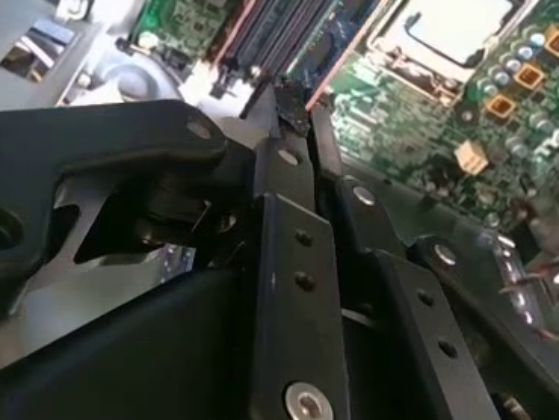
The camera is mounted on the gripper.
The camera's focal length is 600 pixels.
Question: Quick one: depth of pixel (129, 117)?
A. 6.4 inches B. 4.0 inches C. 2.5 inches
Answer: B

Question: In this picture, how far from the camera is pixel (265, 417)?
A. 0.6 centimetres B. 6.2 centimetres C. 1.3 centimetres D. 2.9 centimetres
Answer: B

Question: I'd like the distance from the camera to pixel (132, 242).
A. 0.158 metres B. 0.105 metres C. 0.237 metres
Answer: B

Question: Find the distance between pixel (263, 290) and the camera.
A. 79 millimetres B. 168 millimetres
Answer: A

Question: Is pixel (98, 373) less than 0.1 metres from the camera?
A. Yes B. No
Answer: A

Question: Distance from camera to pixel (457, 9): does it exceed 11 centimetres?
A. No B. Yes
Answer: B

